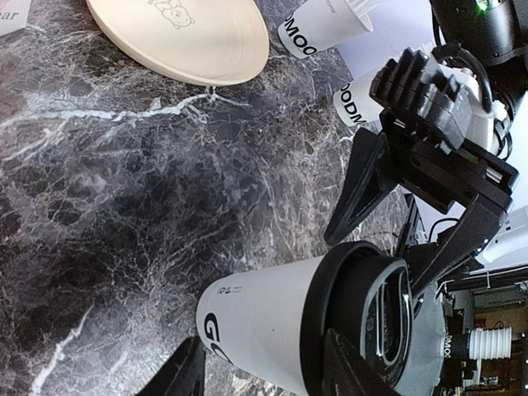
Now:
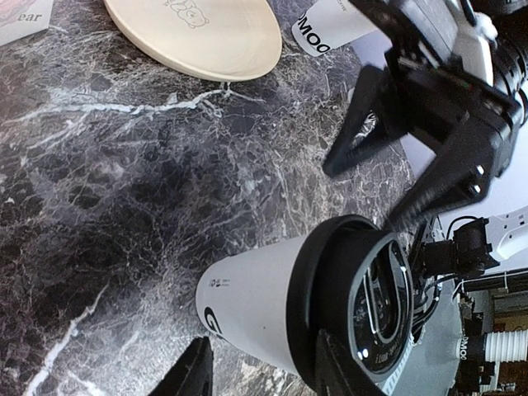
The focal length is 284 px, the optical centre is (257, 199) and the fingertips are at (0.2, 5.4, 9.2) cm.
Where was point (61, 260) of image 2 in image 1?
[42, 281]
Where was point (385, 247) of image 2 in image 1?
[392, 274]
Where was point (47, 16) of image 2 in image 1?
[24, 14]
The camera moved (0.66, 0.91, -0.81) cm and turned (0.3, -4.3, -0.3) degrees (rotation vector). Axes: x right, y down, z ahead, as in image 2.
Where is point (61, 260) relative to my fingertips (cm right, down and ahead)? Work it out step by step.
In image 1: (42, 281)
Lens distortion: too large to triangulate
Depth ≈ 13.4 cm
Right of the camera ≈ -11.3 cm
Down from the camera ≈ 3.5 cm
Offset = (right, down, depth) − fingertips = (-11.3, 3.5, 13.4) − (0.2, 5.4, 9.2) = (-11.5, -1.9, 4.2) cm
Between the fingers? no
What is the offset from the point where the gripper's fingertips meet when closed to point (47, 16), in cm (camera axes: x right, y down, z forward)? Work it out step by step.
In image 1: (24, 14)
Lens distortion: too large to triangulate
Depth ≈ 13.2 cm
Right of the camera ≈ -14.8 cm
Down from the camera ≈ -13.0 cm
Offset = (right, down, depth) − fingertips = (-14.8, -13.0, 13.2) − (0.2, 5.4, 9.2) = (-15.0, -18.4, 4.0) cm
Between the fingers? no
